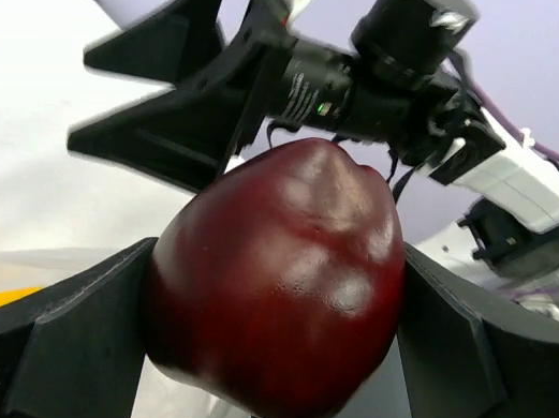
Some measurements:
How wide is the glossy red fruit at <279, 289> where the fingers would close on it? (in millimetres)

67 mm or so.

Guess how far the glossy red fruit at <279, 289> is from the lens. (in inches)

Its depth is about 3.8 in.

